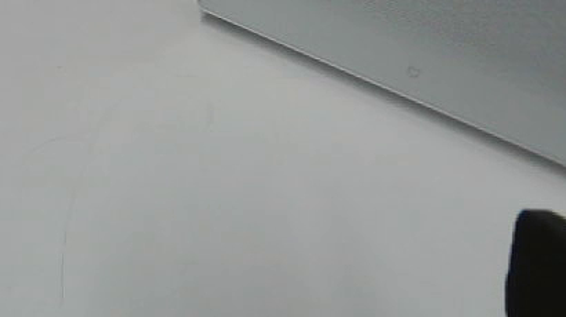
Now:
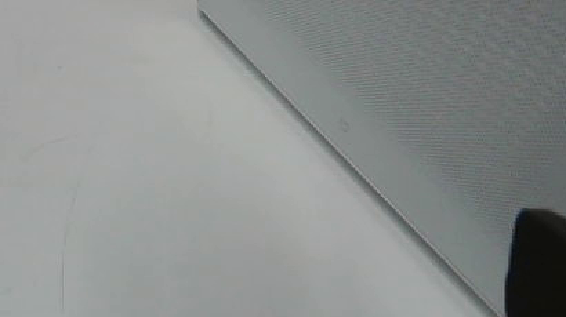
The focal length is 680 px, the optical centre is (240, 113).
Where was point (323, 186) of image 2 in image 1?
[323, 185]
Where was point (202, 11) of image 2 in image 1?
[206, 13]
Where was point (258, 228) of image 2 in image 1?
[258, 226]
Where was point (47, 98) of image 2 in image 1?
[47, 98]
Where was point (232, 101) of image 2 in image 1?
[232, 100]
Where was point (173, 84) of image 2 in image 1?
[173, 84]
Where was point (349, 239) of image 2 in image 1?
[349, 237]
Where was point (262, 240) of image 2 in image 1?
[263, 239]
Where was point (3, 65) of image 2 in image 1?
[3, 65]
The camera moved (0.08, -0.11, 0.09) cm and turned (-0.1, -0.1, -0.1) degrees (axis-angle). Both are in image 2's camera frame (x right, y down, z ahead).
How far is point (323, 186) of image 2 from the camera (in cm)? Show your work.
In image 1: (323, 185)
Lens distortion: small
With the camera's turn undone = (323, 185) rotated by (0.1, 0.1, 0.1) degrees = (324, 184)
Parallax in y = 184 - 186 = -2 px, too small to triangulate
Estimated depth ≈ 44.7 cm
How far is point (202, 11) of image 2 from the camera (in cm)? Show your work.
In image 1: (206, 13)
Lens distortion: small
With the camera's turn undone = (206, 13) rotated by (0.1, 0.1, 0.1) degrees = (207, 12)
Parallax in x = 207 - 202 = 5 px, too small to triangulate
Estimated depth ≈ 55.5 cm
